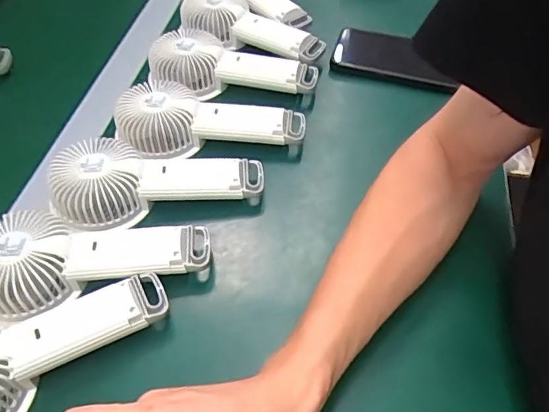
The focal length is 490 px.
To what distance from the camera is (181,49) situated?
1.685 feet

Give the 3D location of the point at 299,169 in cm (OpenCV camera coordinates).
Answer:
(2.4, -3.5, 46.7)

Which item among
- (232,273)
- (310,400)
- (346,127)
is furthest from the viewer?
(346,127)

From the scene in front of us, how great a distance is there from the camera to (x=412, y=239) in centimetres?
34.4

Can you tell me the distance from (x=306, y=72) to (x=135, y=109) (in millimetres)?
189

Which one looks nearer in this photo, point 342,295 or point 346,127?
point 342,295

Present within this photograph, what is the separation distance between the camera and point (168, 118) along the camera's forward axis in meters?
0.457

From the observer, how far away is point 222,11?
1.829 feet

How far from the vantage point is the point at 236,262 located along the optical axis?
402mm

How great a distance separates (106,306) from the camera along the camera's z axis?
0.346 metres

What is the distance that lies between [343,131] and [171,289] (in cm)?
24.3

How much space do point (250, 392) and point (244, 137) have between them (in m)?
0.257

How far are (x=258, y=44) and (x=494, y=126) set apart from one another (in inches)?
12.95

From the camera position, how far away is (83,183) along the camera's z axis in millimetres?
396

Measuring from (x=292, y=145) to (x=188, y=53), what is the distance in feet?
0.496

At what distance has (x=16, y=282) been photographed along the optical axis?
0.355 meters

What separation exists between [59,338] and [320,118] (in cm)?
31.8

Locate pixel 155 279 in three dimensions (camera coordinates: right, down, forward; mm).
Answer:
(-87, 54, 363)

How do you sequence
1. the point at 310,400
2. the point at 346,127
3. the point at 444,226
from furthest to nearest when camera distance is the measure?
1. the point at 346,127
2. the point at 444,226
3. the point at 310,400

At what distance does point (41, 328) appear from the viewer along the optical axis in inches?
13.06

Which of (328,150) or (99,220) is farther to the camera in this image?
(328,150)

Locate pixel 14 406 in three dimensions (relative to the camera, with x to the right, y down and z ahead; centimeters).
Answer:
(-16.7, 12.9, 32.1)

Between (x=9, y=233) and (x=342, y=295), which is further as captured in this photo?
(x=9, y=233)
